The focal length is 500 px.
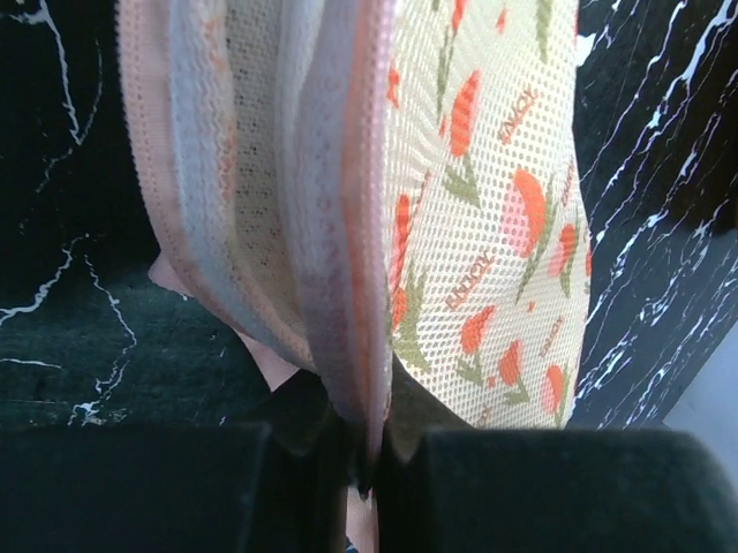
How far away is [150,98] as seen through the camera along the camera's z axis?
9.5 cm

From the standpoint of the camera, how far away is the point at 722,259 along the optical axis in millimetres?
433

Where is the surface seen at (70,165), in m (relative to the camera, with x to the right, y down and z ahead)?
(-0.078, -0.029, 0.129)

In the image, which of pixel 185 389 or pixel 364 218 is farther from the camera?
pixel 185 389

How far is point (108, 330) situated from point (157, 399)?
0.119 feet

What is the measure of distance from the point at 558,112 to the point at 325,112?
123 millimetres

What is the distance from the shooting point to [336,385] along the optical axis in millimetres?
91

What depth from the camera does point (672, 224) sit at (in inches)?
13.55

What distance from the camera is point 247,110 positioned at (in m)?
0.094

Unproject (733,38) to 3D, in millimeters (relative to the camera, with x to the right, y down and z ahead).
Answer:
(200, -130, 272)

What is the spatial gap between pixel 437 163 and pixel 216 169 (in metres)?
0.068

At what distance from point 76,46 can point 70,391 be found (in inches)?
4.14

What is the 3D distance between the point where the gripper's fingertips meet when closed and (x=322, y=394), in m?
0.056

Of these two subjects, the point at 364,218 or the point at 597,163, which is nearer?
the point at 364,218

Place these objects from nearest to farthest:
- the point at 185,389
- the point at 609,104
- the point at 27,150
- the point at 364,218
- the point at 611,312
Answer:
1. the point at 364,218
2. the point at 27,150
3. the point at 185,389
4. the point at 609,104
5. the point at 611,312

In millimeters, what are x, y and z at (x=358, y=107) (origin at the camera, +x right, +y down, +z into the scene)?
(-2, -25, 75)

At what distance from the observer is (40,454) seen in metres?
0.032

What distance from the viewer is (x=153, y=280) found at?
157 millimetres

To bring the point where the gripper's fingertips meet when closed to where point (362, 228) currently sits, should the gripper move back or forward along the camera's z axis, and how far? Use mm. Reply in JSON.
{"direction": "back", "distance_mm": 70}

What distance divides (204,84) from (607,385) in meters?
0.434

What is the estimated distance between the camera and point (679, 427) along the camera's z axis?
0.639m

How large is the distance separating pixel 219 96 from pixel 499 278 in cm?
11.9

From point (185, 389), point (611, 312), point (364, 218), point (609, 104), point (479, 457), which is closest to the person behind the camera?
point (479, 457)

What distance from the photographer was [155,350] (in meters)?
0.170

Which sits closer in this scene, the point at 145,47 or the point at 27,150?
the point at 145,47

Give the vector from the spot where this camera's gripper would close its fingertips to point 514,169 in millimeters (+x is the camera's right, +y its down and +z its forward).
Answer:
(52, -54, 16)

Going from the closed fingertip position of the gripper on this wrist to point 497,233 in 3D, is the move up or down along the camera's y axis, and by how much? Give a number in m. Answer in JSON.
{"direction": "up", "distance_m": 0.034}
